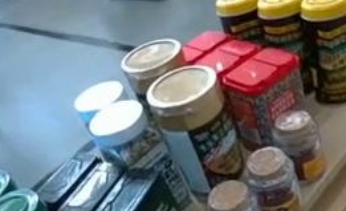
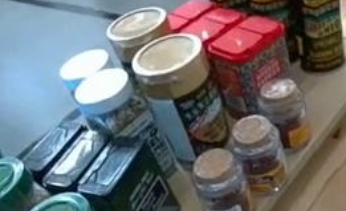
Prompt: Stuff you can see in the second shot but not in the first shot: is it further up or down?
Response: down

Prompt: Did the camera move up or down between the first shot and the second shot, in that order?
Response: down

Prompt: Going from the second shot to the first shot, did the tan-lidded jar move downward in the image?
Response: yes

